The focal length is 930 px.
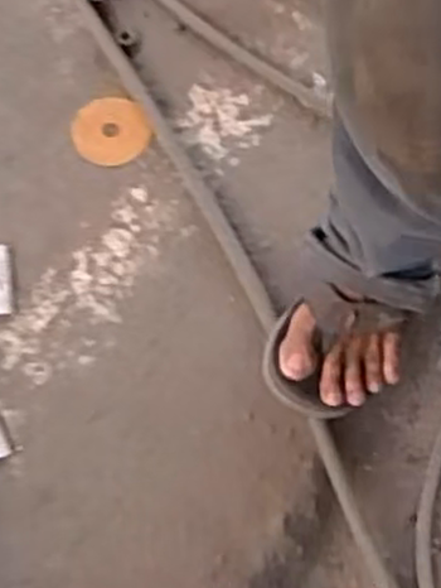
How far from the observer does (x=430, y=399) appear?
2.860ft

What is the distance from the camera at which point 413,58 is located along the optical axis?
0.50 metres

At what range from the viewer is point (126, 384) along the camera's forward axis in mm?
823

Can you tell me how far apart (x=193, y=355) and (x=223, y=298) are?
0.06m

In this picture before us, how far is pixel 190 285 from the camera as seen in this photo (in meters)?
0.86

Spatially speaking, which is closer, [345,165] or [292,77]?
[345,165]

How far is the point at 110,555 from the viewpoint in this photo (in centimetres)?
76.4

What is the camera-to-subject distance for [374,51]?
52.4 cm

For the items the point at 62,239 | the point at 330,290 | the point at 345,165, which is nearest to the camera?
the point at 345,165

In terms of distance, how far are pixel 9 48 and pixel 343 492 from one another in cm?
55.6

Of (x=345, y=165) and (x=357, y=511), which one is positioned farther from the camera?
(x=357, y=511)

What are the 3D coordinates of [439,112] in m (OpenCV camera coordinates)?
(0.119, -0.098, 0.508)

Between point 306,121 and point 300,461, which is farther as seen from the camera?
point 306,121

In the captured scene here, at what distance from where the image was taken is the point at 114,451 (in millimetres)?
800

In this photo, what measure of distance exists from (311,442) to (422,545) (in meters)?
0.14

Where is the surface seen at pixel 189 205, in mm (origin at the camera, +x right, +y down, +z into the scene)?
(-29, -83, 881)

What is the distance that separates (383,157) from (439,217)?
0.09 meters

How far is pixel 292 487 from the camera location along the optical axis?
802 mm

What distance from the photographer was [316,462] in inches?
32.31

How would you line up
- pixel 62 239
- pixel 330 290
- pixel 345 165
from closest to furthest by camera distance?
pixel 345 165
pixel 330 290
pixel 62 239

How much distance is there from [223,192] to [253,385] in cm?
19.5

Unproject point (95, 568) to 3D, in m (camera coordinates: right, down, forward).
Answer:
(-0.104, 0.227, 0.757)

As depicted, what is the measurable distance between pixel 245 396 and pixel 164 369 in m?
0.08
